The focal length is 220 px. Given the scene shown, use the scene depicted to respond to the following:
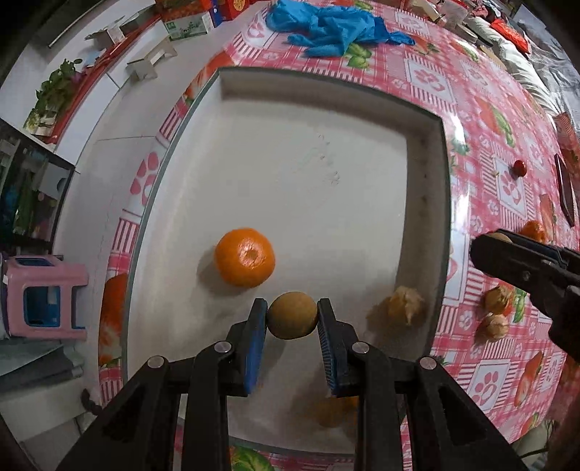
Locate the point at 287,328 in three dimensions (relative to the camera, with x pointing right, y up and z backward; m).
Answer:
(-0.002, -0.040, -0.106)

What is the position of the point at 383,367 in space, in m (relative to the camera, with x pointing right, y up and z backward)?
(0.032, -0.042, -0.066)

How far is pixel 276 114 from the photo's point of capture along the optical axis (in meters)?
0.176

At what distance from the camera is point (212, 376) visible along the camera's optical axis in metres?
0.062

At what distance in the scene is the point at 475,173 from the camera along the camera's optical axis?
0.572ft

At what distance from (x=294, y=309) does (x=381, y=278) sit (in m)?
0.084

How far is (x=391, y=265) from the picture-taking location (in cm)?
15.9

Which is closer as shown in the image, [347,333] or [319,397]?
[347,333]

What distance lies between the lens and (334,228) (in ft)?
0.531

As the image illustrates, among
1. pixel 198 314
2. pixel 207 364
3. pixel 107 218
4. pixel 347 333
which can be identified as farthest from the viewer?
pixel 107 218

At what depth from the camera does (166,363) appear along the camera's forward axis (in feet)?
0.217

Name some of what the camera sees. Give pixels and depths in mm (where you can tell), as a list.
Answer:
- dark cabinet [29,192]
- glossy tangerine [245,257]: 127 mm
- white tray [424,152]: 173 mm
- round tan fruit [292,319]: 105 mm
- pink stool [44,297]

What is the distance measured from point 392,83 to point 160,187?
0.869 ft

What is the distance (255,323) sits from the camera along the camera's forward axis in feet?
0.311

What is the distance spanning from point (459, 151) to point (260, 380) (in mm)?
294

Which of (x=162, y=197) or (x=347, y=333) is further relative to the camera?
(x=162, y=197)

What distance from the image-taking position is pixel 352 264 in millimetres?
159

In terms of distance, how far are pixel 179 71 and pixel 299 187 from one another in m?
1.413
